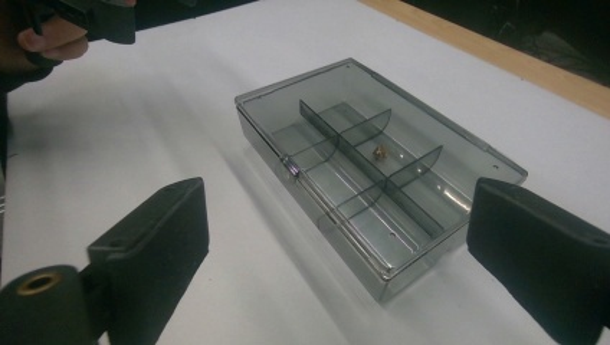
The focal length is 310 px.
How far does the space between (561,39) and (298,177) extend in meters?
2.02

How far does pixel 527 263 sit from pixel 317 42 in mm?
406

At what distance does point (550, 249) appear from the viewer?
6.7 cm

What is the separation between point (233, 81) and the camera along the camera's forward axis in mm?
368

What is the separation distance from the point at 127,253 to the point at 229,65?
0.37 metres

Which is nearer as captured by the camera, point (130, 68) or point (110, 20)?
point (110, 20)

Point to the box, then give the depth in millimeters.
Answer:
(374, 173), 240 millimeters

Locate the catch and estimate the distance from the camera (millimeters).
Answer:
[292,168], 207 millimeters

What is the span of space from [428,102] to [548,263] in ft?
0.94

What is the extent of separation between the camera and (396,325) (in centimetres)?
18.4

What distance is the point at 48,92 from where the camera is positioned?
1.178 feet

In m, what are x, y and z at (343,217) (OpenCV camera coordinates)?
(0.022, 0.026, 0.181)

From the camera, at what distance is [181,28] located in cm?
47.0

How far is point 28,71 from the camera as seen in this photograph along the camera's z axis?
0.25 metres

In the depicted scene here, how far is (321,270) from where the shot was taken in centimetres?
20.8

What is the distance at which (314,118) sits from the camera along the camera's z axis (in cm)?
28.2

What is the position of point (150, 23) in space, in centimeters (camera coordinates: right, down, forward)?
(-25.1, -24.2, 50.6)

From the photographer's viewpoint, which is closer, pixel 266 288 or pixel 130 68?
pixel 266 288

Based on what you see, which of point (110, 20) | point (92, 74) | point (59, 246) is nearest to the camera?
point (110, 20)
